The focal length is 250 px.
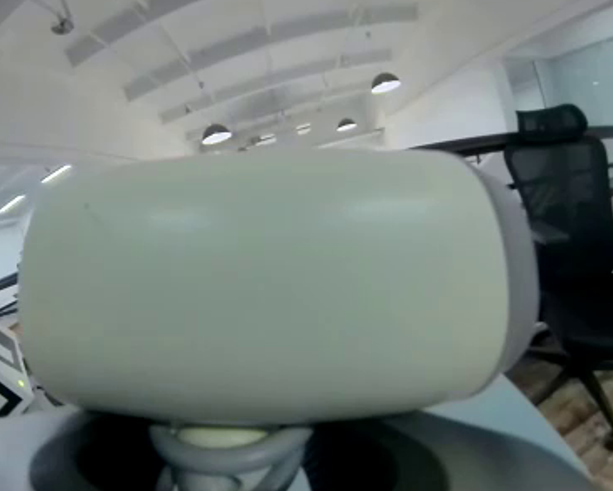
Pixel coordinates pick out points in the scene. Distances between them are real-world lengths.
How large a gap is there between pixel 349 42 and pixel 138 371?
6.254m

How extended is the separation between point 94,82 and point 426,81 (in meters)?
6.194

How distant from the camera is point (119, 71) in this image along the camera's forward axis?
118.48 inches

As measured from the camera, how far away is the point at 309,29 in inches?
152.17

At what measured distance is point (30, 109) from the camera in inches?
66.54

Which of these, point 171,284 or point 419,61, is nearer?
point 171,284

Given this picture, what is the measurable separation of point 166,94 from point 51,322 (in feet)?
19.414

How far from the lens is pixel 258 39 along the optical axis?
378.9 centimetres

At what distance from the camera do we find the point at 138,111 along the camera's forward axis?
13.548ft

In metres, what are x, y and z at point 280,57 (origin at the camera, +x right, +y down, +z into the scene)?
(-0.347, -3.868, 4.610)

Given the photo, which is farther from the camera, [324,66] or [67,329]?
[324,66]

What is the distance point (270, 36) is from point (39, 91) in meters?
3.776

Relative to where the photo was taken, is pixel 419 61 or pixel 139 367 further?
pixel 419 61

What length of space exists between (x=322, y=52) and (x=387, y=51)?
1639 millimetres

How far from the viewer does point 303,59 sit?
4.933 metres

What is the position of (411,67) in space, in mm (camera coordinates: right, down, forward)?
(2448, -3824, 5001)

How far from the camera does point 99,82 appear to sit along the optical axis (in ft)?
9.560

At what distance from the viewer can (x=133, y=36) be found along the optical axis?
2.457 m

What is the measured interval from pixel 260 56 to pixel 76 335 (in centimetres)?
571.9

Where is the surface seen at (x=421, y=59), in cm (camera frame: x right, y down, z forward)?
(252.1, -375.5, 460.5)

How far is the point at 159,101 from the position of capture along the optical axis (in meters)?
4.381
